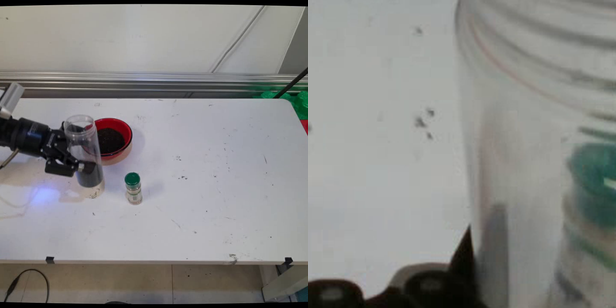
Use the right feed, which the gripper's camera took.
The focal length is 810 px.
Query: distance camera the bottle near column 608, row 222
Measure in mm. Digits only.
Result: 123
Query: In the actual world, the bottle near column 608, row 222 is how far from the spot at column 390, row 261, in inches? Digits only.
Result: 10.7
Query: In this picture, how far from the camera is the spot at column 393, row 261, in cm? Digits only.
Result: 38.7
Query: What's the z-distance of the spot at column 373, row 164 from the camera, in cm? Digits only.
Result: 43.6
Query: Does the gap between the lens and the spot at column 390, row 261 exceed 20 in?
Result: Nope.
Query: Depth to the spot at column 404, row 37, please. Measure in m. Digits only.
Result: 0.523
